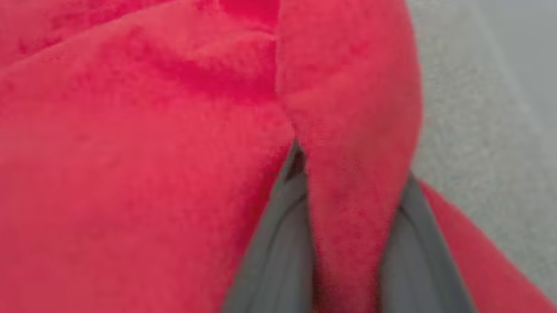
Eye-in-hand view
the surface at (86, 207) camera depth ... 6 inches
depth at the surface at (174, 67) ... 6 inches
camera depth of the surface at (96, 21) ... 7 inches
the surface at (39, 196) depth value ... 6 inches
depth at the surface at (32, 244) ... 6 inches
